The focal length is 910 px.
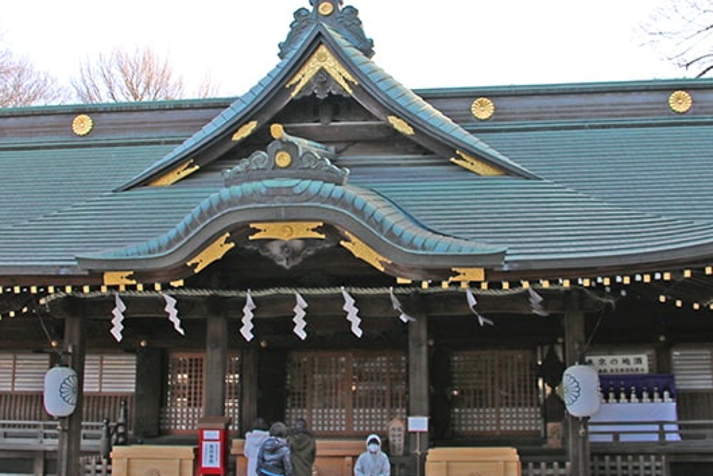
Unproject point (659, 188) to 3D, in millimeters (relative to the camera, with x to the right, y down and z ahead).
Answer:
(5370, -888, 16144)

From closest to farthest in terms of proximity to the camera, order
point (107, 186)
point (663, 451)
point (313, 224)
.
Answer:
point (313, 224), point (663, 451), point (107, 186)

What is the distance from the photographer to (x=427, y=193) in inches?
561

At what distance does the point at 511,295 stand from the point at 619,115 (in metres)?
7.41

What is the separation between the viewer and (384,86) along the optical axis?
14.4 metres

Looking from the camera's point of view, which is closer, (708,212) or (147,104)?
(708,212)

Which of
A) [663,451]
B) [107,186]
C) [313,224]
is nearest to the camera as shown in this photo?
[313,224]

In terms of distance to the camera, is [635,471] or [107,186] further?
[107,186]

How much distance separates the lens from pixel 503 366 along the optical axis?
593 inches

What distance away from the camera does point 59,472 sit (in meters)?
13.2

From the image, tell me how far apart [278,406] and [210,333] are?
277 centimetres

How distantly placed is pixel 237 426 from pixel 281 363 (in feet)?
4.23

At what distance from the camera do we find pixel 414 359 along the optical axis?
12.5 metres

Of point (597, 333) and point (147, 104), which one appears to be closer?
point (597, 333)

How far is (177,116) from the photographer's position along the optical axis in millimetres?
19146

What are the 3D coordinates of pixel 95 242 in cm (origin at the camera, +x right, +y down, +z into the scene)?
(-406, 6, 1415)

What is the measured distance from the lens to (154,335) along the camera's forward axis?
15.6 metres

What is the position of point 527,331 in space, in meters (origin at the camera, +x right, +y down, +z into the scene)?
(2.76, 1.49, 14.82)

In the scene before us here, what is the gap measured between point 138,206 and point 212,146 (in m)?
1.67

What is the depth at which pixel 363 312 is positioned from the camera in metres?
12.9

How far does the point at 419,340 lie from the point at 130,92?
25.9 metres

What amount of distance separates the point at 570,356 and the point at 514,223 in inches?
81.6

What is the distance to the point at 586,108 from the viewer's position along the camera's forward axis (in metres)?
18.4
